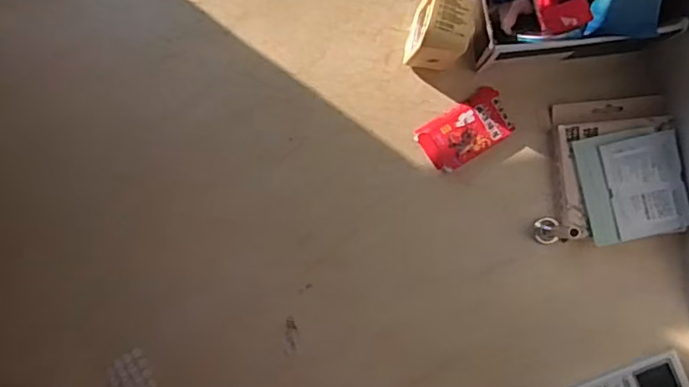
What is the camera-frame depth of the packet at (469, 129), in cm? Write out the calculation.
Edge pixels: (426, 157), (502, 107)
True size parallel to the image plane ~ 9.3 cm
Size in pixels = sqrt((502 - 426)**2 + (157 - 107)**2) = 91 px
Focal length ~ 580 px
Depth = focal length * true size / size in pixels = 580 * 9.3 / 91 = 59.3 cm
